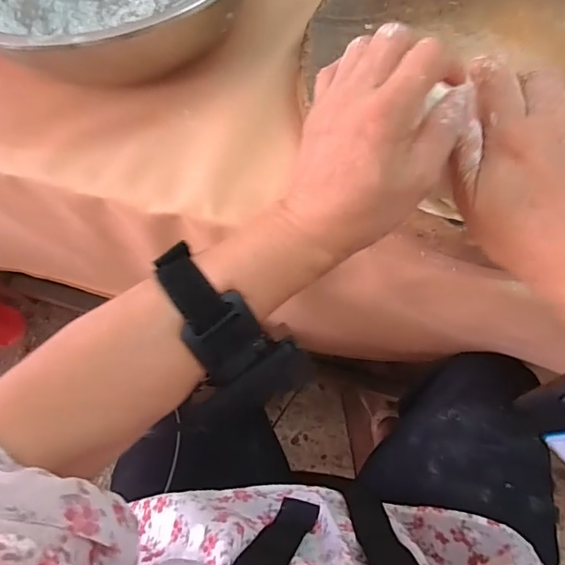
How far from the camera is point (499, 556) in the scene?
38.7 cm

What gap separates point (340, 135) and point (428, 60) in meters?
0.052

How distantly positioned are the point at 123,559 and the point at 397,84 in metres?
0.247

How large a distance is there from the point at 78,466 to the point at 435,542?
1.118 feet

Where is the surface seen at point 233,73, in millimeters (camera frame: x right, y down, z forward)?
(-50, -207, 425)

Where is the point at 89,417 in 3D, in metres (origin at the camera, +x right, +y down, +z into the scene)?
(-0.086, 0.059, 0.198)

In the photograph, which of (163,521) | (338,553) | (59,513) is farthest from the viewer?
(163,521)

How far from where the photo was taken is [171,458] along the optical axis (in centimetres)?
43.0

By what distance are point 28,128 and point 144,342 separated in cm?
34.2

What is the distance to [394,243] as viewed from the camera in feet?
1.178

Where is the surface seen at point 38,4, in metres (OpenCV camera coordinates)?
(-0.280, -0.319, 0.478)

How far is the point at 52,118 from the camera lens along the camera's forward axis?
432mm

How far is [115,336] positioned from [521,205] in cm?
21.2

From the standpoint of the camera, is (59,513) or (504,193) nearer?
(59,513)

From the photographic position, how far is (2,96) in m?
0.440

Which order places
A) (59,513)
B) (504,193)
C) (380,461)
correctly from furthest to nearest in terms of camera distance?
(380,461)
(504,193)
(59,513)

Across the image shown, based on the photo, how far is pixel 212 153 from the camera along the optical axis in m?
0.393

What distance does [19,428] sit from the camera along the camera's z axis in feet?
0.613

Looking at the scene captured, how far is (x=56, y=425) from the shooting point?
0.191 m

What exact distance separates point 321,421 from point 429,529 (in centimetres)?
58.9

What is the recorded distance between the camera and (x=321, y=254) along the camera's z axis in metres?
0.232

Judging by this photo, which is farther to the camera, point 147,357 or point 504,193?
point 504,193

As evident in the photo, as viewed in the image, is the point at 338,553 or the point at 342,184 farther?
the point at 338,553
